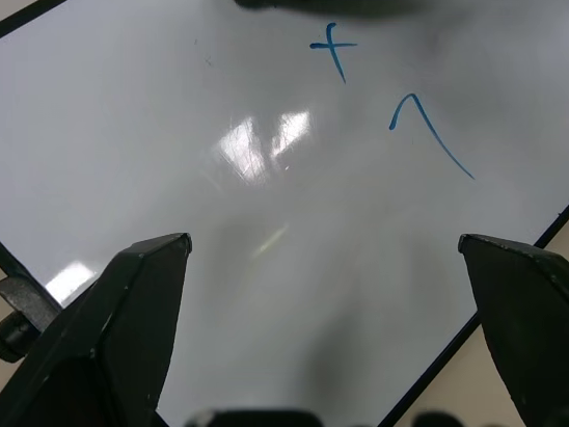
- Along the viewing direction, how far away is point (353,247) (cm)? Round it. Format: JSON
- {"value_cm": 16}
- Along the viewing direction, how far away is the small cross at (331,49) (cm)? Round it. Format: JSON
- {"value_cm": 17}
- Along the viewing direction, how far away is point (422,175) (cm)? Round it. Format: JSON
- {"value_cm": 17}
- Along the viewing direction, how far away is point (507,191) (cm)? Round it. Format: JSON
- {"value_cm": 18}
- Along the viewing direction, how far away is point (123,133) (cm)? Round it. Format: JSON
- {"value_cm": 15}
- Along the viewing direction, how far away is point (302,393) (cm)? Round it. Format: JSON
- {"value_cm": 15}
